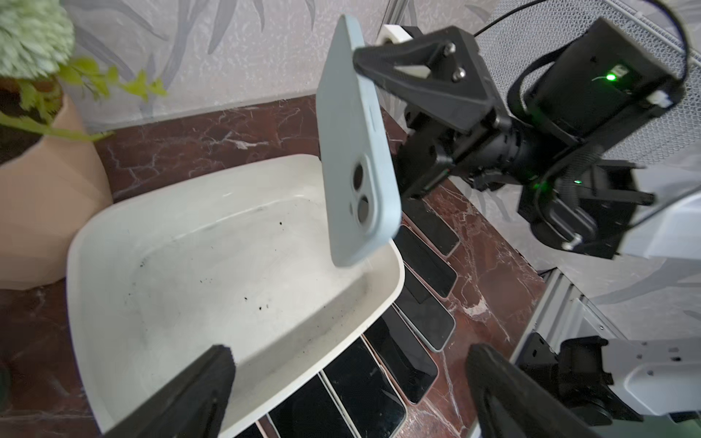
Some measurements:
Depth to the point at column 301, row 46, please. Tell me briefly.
I'd estimate 58.5 centimetres.
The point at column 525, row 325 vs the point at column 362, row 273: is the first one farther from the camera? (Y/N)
Y
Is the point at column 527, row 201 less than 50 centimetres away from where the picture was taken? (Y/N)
Y
